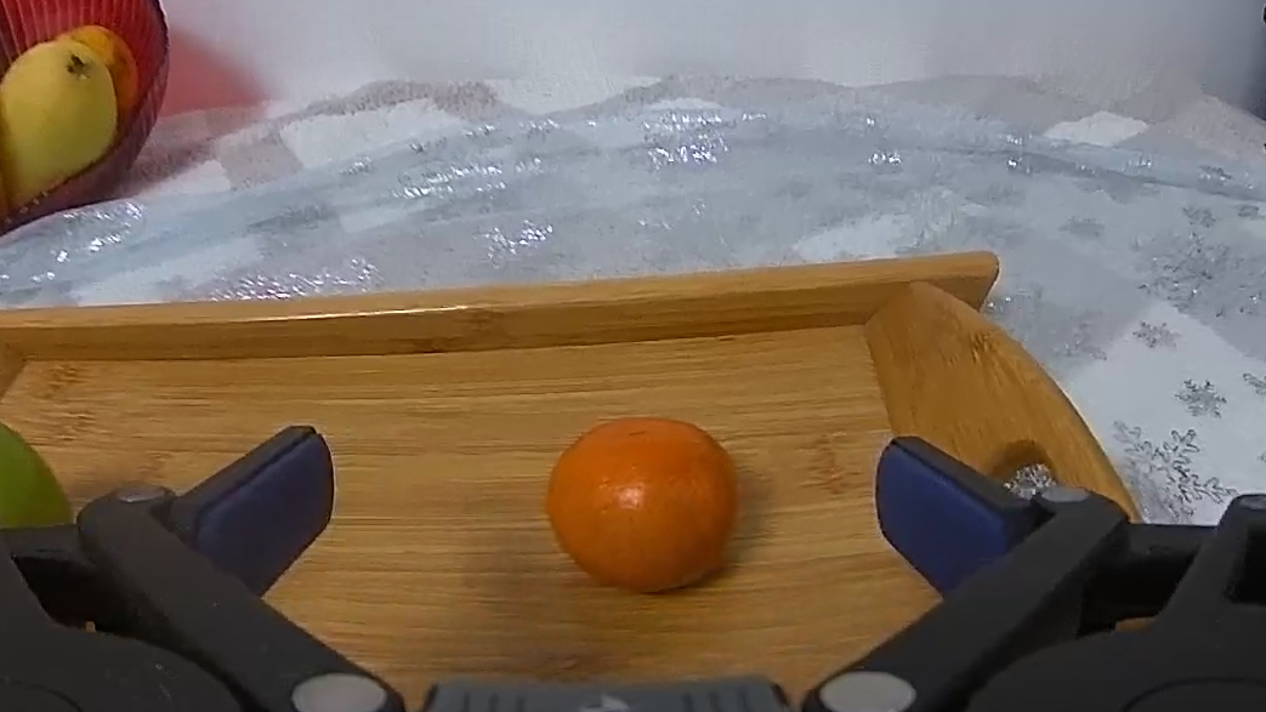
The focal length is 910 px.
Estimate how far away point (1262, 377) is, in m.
0.238
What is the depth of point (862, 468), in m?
0.220
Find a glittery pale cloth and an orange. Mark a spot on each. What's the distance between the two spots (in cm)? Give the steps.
Glittery pale cloth: at (1241, 325), depth ≈ 26.3 cm
Orange: at (641, 500), depth ≈ 18.2 cm
Offset in the image plane ≈ 21.8 cm
Depth offset = 26.3 − 18.2 = 8.1 cm
Distance = √(offset in the image plane² + depth offset²) = √(21.8² + 8.1²) = 23.3 cm
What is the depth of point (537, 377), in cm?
26.4
